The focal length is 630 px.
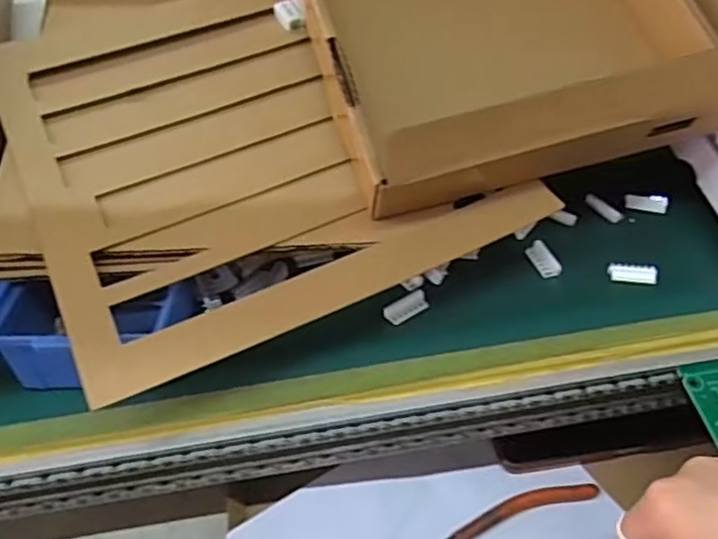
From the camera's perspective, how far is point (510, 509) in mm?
416

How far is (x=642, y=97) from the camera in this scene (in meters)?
0.345

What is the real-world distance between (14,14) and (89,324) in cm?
33.5

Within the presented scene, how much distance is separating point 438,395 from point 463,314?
6.1 cm

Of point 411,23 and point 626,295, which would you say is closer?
point 626,295

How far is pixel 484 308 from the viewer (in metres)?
0.400

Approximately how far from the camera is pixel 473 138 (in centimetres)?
33.7

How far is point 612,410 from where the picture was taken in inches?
15.44

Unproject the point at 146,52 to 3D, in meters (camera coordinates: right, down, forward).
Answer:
(-0.152, -0.156, 0.454)

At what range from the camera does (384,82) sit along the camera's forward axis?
43.0 cm

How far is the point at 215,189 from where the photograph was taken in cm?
37.9

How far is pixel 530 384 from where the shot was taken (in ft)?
1.201

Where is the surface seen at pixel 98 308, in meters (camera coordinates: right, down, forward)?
(-0.135, 0.020, 0.329)

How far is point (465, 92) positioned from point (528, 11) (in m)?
0.078

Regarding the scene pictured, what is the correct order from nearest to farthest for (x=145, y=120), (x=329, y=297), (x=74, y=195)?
(x=329, y=297) → (x=74, y=195) → (x=145, y=120)

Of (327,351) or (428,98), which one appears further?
(428,98)

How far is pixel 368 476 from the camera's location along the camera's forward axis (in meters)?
0.439

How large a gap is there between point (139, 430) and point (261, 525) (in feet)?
0.339

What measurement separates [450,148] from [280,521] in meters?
0.254

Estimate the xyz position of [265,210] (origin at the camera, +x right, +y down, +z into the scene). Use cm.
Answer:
(-5.5, -3.4, 37.0)

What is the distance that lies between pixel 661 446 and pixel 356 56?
1.107ft

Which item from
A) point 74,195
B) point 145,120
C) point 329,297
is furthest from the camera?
point 145,120

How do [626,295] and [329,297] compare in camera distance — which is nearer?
[329,297]
